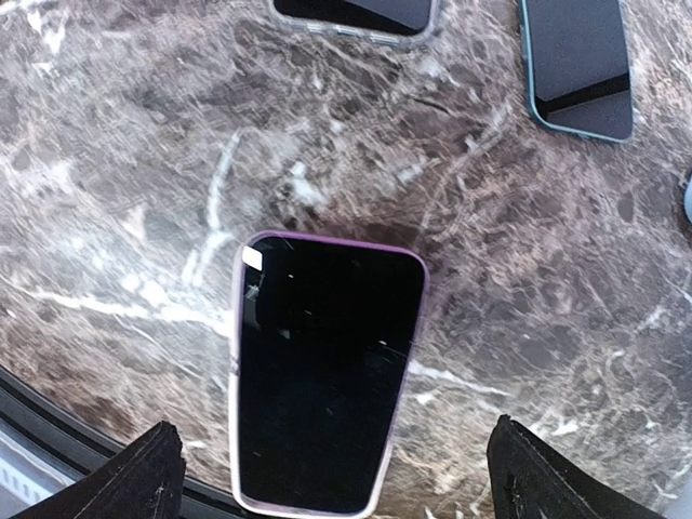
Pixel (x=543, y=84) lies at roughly 6 inches from the camera.
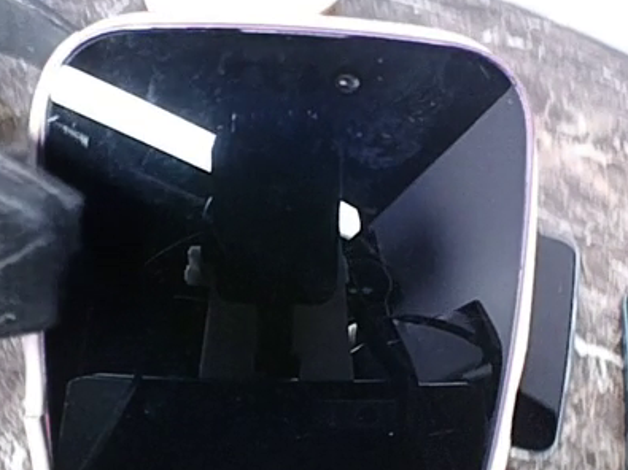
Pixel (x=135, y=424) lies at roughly 3 inches from the camera.
